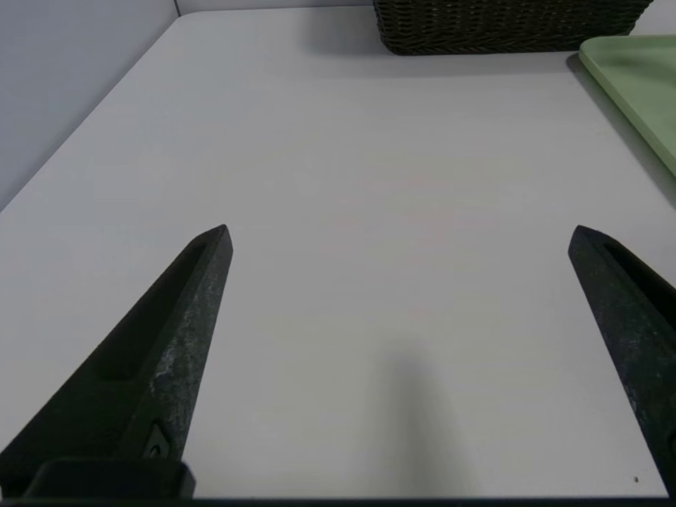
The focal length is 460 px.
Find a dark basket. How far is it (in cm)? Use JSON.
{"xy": [428, 27], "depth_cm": 40.9}
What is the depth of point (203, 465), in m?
0.176
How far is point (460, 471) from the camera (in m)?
0.170
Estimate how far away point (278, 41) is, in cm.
47.6
